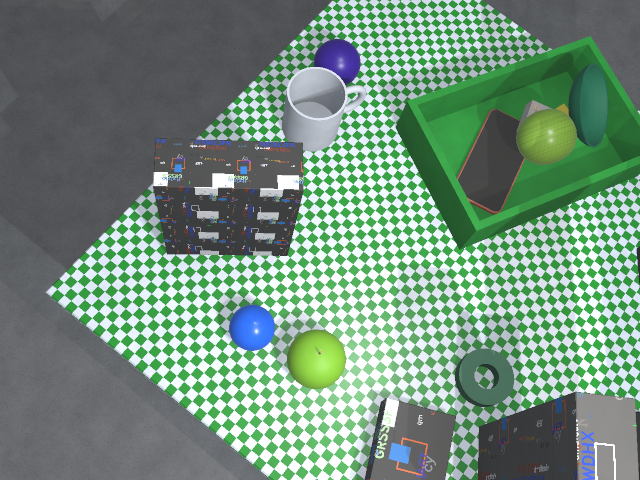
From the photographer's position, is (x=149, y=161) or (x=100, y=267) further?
(x=149, y=161)

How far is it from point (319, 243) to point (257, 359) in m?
0.176

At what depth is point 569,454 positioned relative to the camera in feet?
2.302

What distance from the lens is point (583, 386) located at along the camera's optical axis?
3.303 feet

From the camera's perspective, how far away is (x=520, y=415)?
83.5 centimetres

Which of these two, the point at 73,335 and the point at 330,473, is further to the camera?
the point at 73,335

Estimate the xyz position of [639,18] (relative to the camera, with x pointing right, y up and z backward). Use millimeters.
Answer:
(849, 588, -2052)

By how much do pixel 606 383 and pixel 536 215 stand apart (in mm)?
240

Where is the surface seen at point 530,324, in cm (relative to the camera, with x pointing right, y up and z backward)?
(28.0, -11.2, -102.7)

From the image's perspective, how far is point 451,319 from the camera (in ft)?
3.335

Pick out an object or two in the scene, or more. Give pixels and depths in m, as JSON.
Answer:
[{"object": "phone", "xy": [492, 163], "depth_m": 1.090}, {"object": "ball", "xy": [252, 327], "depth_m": 0.924}]

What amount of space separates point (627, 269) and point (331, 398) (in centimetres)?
45.4

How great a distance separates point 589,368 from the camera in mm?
1016

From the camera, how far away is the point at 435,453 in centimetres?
91.7

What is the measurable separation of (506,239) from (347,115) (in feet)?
0.929

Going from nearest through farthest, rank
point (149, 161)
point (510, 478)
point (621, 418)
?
point (621, 418) → point (510, 478) → point (149, 161)

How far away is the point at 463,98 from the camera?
3.561 feet

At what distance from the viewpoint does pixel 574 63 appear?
45.11 inches
